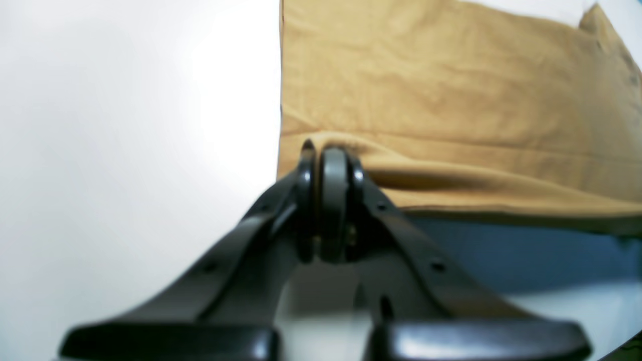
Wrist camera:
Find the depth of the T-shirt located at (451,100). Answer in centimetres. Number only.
24.5
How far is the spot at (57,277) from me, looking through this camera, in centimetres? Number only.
16.0
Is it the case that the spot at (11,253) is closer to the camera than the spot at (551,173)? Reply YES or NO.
YES
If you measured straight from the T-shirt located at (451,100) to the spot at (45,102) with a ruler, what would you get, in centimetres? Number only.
30.8
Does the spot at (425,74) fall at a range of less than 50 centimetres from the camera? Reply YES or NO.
YES
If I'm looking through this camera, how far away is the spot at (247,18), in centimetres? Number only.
22.9
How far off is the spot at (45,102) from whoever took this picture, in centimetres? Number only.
17.8
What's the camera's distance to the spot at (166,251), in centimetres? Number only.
17.8
